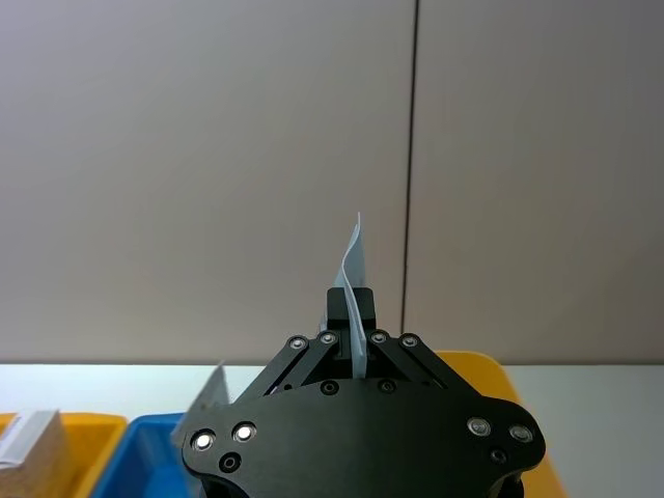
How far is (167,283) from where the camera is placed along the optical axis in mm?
529

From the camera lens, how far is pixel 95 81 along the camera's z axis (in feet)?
1.383

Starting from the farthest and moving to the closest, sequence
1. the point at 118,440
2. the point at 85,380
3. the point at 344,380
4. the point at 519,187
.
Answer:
1. the point at 85,380
2. the point at 519,187
3. the point at 118,440
4. the point at 344,380

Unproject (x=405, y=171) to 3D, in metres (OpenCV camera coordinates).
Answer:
(0.081, -0.086, 0.463)

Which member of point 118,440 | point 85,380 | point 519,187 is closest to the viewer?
point 118,440

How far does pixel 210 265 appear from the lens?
517mm

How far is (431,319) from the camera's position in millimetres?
558

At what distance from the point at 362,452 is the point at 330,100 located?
0.392 m

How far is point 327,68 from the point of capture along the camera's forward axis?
0.416m

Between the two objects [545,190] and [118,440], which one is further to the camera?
[545,190]

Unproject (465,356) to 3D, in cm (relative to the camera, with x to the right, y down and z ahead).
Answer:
(13.9, 11.5, 42.8)

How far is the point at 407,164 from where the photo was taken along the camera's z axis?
1.509ft

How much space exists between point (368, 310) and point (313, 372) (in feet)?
0.119

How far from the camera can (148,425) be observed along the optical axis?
40.6 cm

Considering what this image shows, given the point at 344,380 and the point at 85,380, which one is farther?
the point at 85,380

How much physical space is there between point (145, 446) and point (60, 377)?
10.07 inches

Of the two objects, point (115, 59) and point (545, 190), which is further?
point (545, 190)

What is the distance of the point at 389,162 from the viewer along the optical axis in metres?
0.459

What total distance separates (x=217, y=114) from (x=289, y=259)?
190 mm

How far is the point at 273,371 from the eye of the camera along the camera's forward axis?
0.445 feet

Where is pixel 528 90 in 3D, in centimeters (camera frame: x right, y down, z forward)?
(20.5, -16.5, 42.5)

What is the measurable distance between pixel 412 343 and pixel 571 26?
0.412 m

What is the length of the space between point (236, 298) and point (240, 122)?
0.228 m
